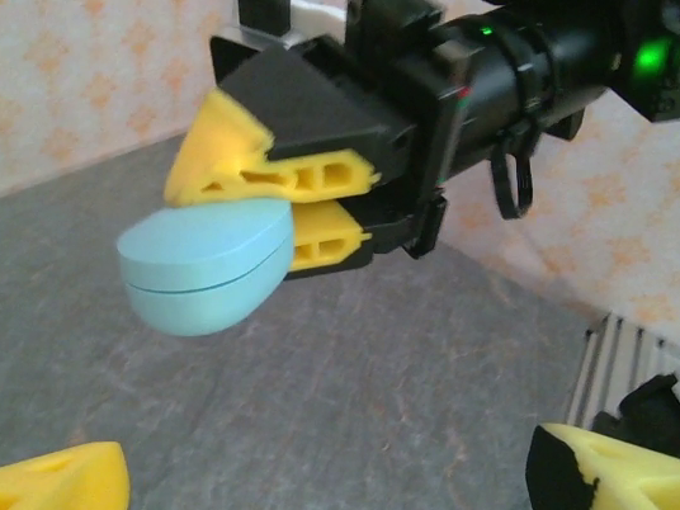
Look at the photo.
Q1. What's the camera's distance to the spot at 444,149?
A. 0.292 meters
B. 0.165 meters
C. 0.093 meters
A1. B

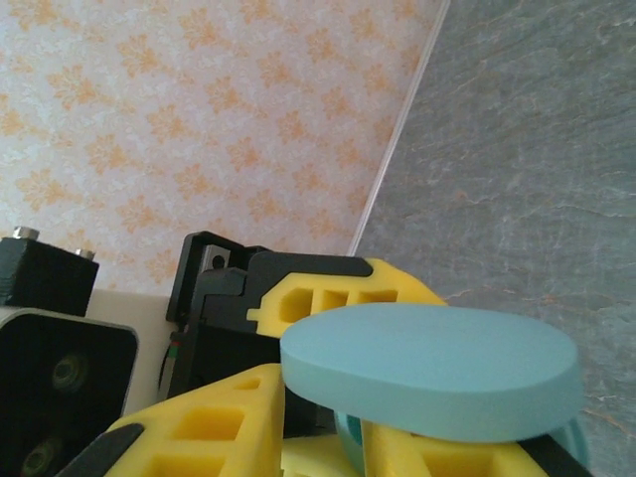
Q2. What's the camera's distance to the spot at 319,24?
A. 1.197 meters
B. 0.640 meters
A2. B

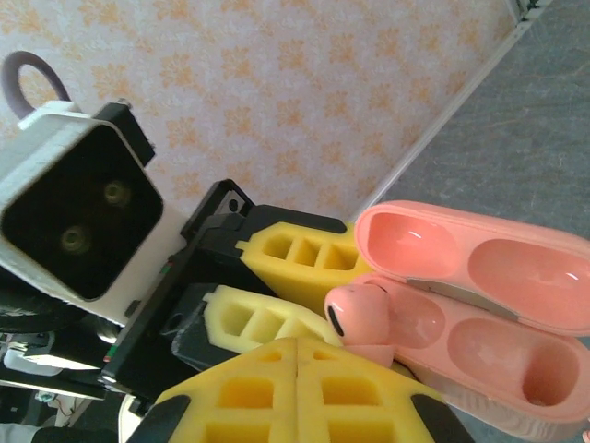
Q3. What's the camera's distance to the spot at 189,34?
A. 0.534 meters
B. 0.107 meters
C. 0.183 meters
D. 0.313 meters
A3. A

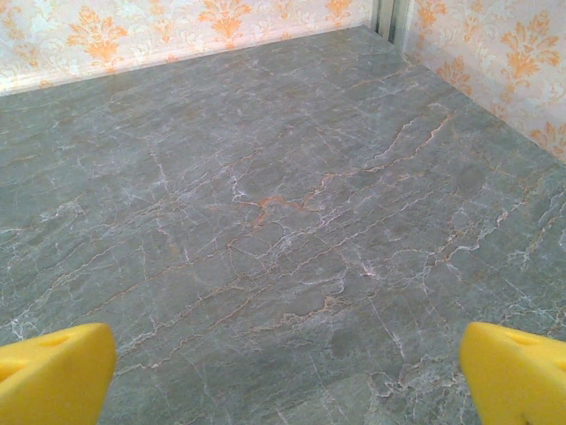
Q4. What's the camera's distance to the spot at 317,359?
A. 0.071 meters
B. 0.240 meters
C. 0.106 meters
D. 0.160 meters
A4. D

